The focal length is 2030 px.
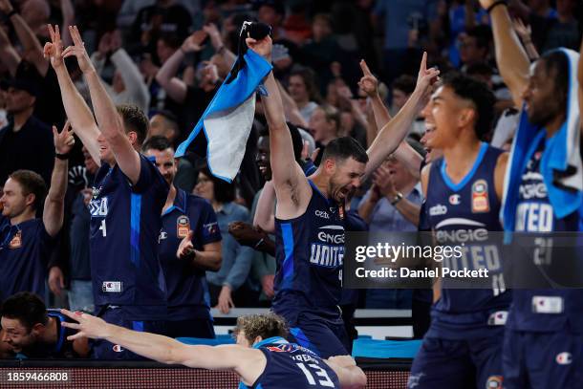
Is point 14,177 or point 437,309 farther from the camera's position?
point 14,177

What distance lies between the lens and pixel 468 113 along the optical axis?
10279 mm

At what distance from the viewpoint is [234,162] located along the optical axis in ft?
41.1

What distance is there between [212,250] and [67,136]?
151 cm

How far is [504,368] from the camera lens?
374 inches

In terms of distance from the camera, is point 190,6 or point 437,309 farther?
point 190,6

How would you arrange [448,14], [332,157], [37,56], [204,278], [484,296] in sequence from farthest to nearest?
1. [448,14]
2. [37,56]
3. [204,278]
4. [332,157]
5. [484,296]

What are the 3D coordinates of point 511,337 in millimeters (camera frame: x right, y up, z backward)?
(1024, -667, -9437)

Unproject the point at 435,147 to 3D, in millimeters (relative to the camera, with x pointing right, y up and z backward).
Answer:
(743, 242, -10484)

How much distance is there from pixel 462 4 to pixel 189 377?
13.4m

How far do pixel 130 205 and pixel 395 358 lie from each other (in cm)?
229

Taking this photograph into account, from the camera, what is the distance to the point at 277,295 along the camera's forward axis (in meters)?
13.5

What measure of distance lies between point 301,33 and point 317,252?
47.6 feet

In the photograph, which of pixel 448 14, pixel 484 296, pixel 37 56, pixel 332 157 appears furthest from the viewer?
pixel 448 14

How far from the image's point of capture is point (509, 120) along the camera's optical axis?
18.4 meters

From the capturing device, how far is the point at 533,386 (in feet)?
30.4

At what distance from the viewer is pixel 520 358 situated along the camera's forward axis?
9.34 meters

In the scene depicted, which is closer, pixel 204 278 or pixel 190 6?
pixel 204 278

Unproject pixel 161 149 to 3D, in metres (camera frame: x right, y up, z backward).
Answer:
(-1.02, 0.35, -15.86)

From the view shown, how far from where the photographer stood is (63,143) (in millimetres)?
15662

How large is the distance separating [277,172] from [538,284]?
3.82m

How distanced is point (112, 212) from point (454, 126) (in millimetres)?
4068

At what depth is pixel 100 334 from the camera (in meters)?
10.3
